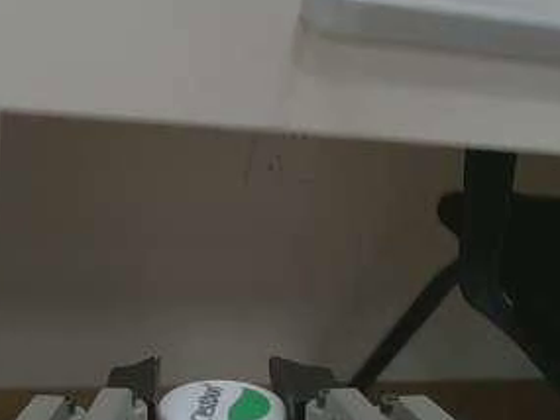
**Question:** Camera-to-spot at pixel (x=179, y=371) range?
**Answer:** 1079 millimetres.

**Question:** Can you tell me which is farther away, the spot at pixel (x=354, y=285) or the spot at pixel (x=111, y=159)?
**Answer:** The spot at pixel (x=354, y=285).

**Question:** closest to cam between the spot at pixel (x=242, y=85) and the spot at pixel (x=555, y=405)?
**Answer:** The spot at pixel (x=242, y=85).

**Question:** What's the distance from my viewpoint to the spot at pixel (x=256, y=352)?
**Answer:** 1103 millimetres.

**Question:** Report the depth value at the spot at pixel (x=378, y=167).
**Answer:** 1012 millimetres.

**Question:** Between the spot at pixel (x=555, y=405) and the spot at pixel (x=242, y=85), how far is it?
**Answer:** 1083 millimetres.

**Question:** What's the spatial distance between the spot at pixel (x=378, y=167) and the spot at pixel (x=111, y=159)?
**Answer:** 344 millimetres.

